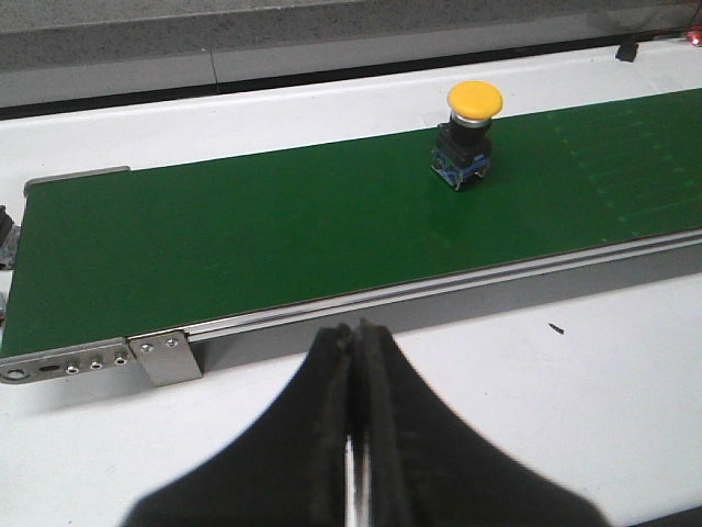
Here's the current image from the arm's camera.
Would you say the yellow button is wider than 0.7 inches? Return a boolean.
True
